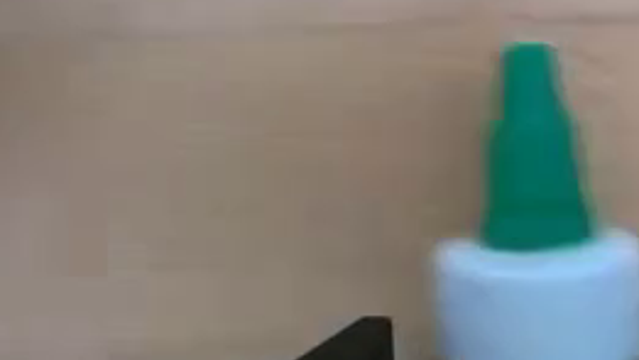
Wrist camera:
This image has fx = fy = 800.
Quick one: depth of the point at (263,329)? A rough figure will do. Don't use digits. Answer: one hundred twenty-two millimetres
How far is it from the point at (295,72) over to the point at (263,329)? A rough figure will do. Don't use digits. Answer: thirty-nine millimetres
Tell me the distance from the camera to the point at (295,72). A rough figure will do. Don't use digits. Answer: one hundred sixteen millimetres
